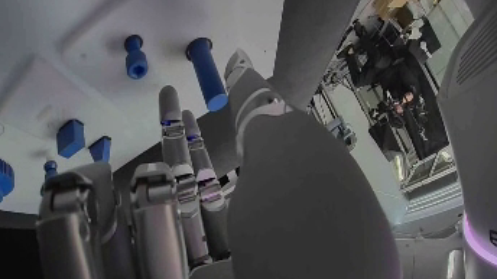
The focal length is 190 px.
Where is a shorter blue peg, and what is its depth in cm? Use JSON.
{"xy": [133, 57], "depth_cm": 9.8}
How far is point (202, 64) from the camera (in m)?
0.128
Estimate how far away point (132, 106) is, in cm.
15.3
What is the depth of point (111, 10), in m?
0.083
